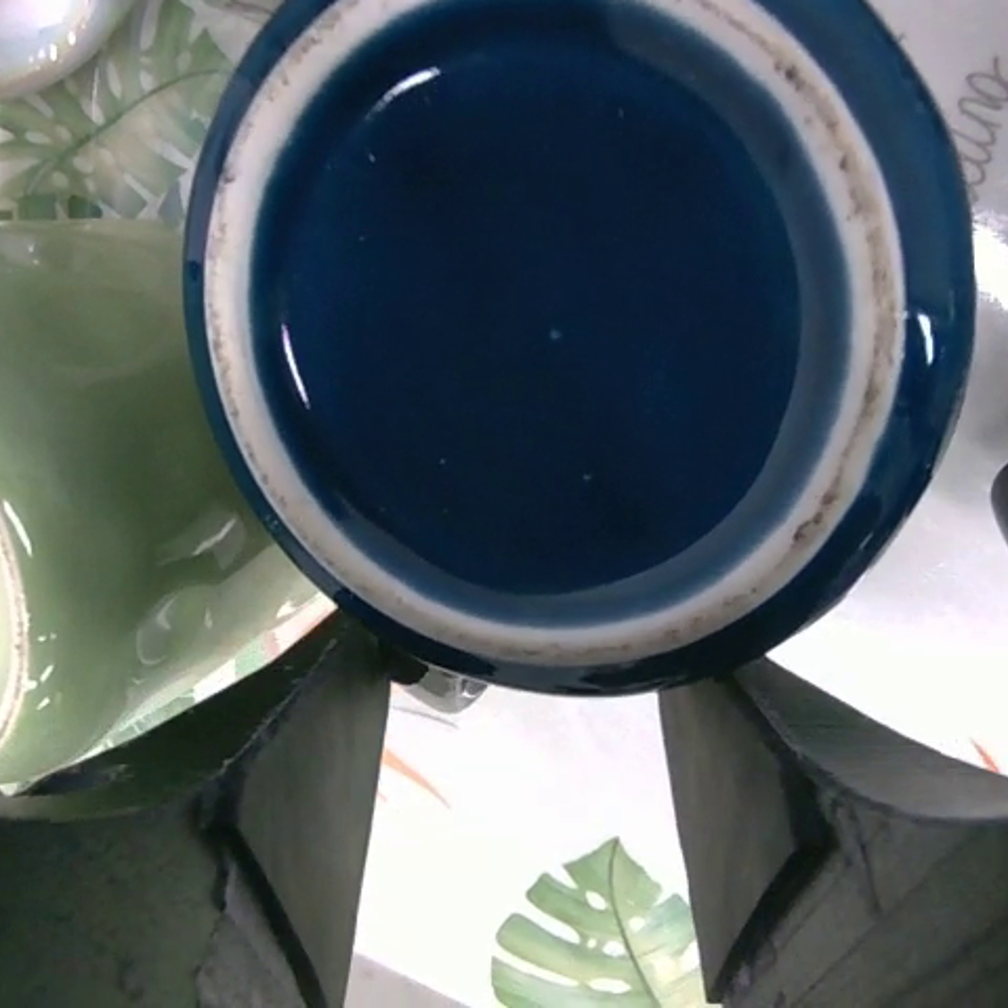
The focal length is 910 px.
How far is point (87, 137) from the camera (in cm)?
19.2
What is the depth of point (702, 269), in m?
0.086
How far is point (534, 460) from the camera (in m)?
0.095
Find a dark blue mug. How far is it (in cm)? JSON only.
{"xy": [584, 292], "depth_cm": 9.0}
